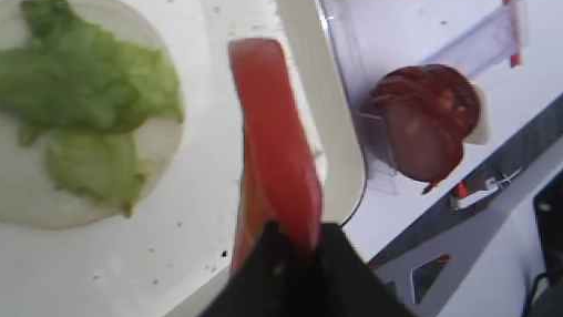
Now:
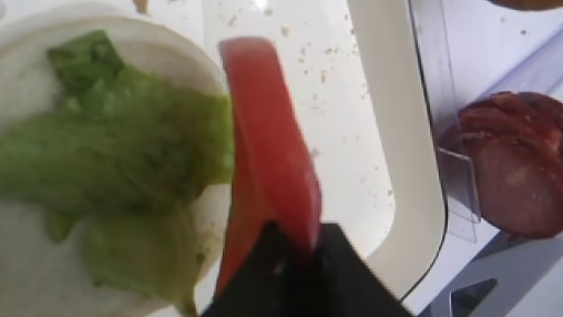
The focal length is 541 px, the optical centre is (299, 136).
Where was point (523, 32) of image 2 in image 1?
[443, 23]
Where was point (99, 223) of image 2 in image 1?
[58, 135]
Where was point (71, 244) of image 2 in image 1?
[39, 153]
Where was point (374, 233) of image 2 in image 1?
hidden
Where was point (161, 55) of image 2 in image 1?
[107, 15]
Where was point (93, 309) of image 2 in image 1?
[57, 208]
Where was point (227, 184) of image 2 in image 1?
[164, 120]
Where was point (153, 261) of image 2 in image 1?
[101, 168]
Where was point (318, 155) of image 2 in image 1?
hidden
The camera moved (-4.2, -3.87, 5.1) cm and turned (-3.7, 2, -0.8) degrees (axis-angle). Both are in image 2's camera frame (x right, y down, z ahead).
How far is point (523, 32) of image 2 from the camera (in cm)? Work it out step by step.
Same point in image 1: (443, 23)
Lens distortion: small
Corrected for the turn = (443, 23) rotated by (3.7, -2, 0.8) degrees = (427, -11)
Parallax in x = 427 - 523 = -96 px
Pixels from centre = 427 - 299 = 128 px
Depth = (focal length * move right - pixels from centre * move ahead) / parallax = (541 * (-4.2) - 128 * 5.1) / (-96) = (-2272.2 - 652.8) / (-96) = -2925 / (-96) = 30.5 cm
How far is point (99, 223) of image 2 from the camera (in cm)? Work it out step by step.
Same point in image 1: (58, 135)
Lens distortion: small
Corrected for the turn = (58, 135) rotated by (3.7, -2, 0.8) degrees = (35, 96)
Parallax in y = 96 - 223 = -127 px
Pixels from centre = 96 - 136 = -40 px
Depth = (focal length * move down - pixels from centre * move ahead) / parallax = (541 * (-3.87) - (-40) * 5.1) / (-127) = (-2093.67 - (-204)) / (-127) = -1889.67 / (-127) = 14.9 cm
